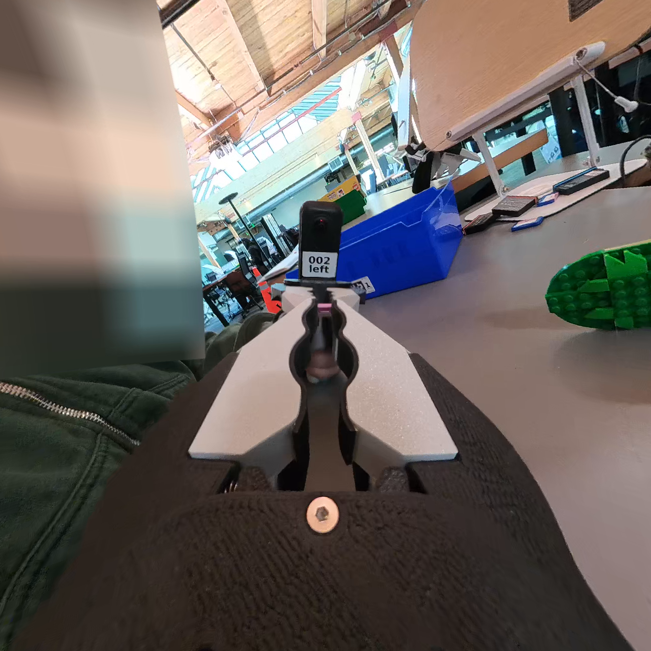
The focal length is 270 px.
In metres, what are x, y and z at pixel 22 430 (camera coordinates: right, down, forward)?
(-0.168, 0.058, 0.151)

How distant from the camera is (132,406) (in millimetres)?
211

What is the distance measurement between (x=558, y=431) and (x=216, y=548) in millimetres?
188

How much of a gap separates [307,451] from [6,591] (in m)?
0.173

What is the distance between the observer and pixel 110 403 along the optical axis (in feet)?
0.651

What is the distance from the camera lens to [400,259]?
1.326ft

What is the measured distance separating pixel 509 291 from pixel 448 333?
84 mm

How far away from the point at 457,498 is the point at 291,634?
37mm

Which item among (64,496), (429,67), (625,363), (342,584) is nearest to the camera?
(342,584)

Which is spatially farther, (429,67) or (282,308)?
(429,67)

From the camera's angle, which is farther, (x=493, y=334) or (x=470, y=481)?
(x=493, y=334)

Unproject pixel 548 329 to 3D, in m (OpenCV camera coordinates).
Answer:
(0.181, 0.003, 0.222)

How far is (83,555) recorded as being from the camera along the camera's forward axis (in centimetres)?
4.8

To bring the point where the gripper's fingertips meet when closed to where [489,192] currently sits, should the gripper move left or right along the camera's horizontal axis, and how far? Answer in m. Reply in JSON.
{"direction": "right", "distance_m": 0.422}

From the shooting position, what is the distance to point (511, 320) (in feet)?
0.826

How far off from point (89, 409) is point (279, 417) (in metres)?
0.189

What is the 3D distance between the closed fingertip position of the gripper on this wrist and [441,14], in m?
0.637

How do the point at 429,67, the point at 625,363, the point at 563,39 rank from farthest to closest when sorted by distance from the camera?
1. the point at 429,67
2. the point at 563,39
3. the point at 625,363

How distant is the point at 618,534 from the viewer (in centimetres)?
11.3

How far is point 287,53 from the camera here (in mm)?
4825

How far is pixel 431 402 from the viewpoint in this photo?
0.253ft

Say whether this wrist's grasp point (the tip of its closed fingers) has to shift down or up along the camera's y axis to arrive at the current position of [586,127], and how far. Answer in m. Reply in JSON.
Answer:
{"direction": "up", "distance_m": 0.276}

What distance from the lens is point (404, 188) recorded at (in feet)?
4.014

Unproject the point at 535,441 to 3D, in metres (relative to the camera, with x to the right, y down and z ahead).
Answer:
(0.121, 0.067, 0.158)

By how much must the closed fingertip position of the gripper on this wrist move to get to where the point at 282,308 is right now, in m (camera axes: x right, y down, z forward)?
(-0.035, -0.001, 0.069)

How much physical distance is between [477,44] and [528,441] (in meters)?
0.597

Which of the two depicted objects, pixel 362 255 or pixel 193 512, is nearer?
pixel 193 512
